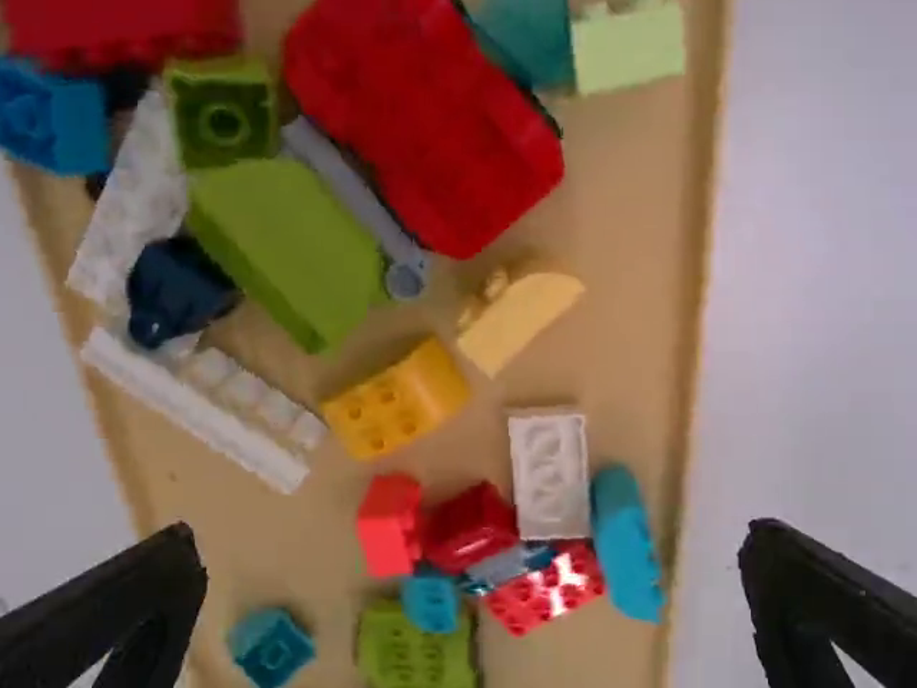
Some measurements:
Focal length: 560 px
longest side of the paler brick at pixel (519, 317)	1.8in
the curved yellow brick at pixel (394, 402) width estimate	1.3in
width across the paler brick at pixel (519, 317)	0.8in
which farther the curved yellow brick at pixel (394, 402) or the paler brick at pixel (519, 317)	the curved yellow brick
the curved yellow brick at pixel (394, 402) → the paler brick at pixel (519, 317) length	2.6in
the curved yellow brick at pixel (394, 402) length estimate	2.4in
